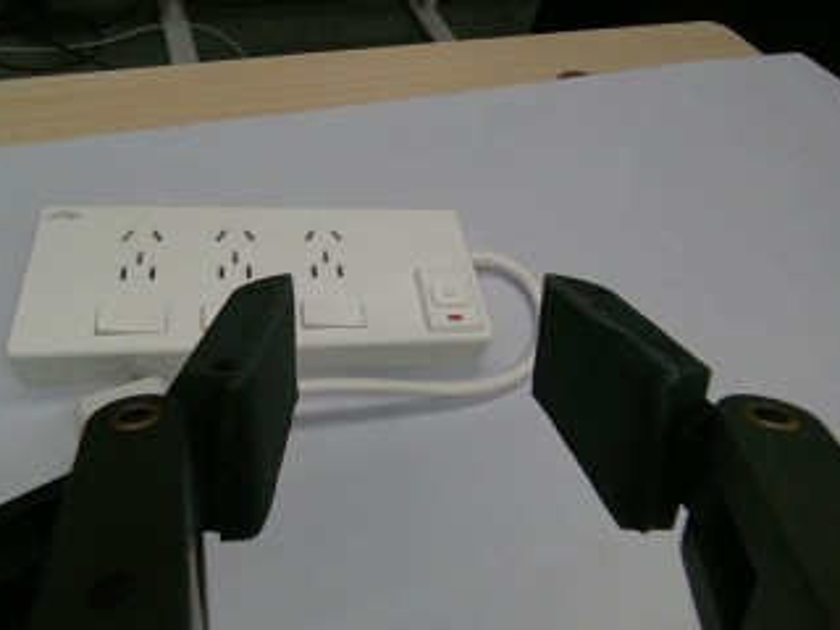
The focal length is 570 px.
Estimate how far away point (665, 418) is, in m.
0.076
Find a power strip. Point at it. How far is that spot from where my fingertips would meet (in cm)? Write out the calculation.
Where the fingertips would meet: at (426, 353), depth ≈ 11.4 cm
Power strip: at (135, 269), depth ≈ 26.2 cm
Ahead = object depth - fingertip depth = 26.2 - 11.4 = 14.8 cm
Right of the fingertips ≈ -12.2 cm
Down from the fingertips ≈ -2.9 cm
Distance = √(ahead² + right² + down²) = √(14.8² + (-12.2)² + (-2.9)²) = 19.4 cm
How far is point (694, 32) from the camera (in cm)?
58.1
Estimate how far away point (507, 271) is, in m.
0.321
